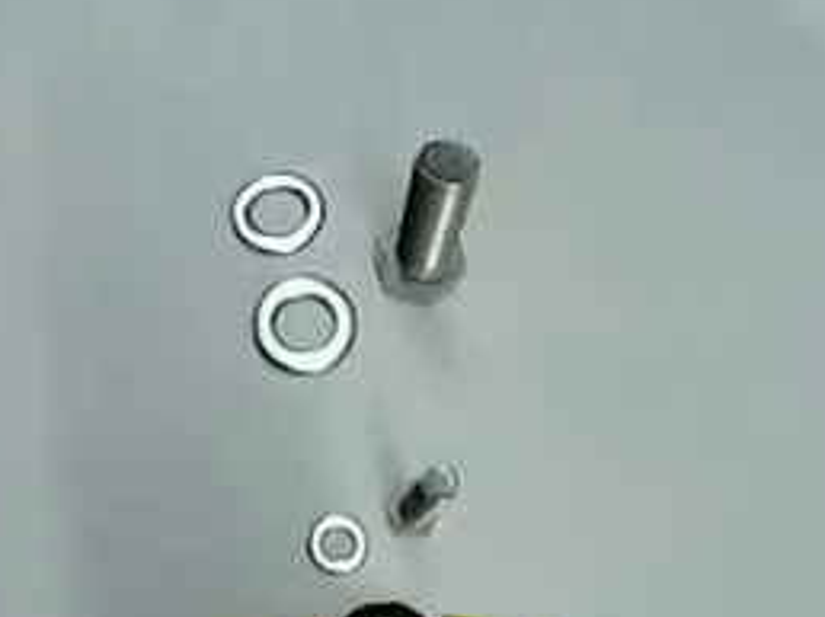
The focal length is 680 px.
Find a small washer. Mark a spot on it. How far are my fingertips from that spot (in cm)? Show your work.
Where the fingertips would meet: at (414, 601), depth ≈ 12.8 cm
Small washer: at (282, 244), depth ≈ 25.3 cm
Ahead = object depth - fingertip depth = 25.3 - 12.8 = 12.5 cm
Right of the fingertips ≈ -4.0 cm
Down from the fingertips ≈ -8.6 cm
Straight-line distance = sqrt(ahead^2 + right^2 + down^2) = sqrt(12.5^2 + (-4.0)^2 + (-8.6)^2) = 15.7 cm
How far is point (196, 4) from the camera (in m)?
0.30
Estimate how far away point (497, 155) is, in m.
0.28
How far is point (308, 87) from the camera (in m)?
0.28
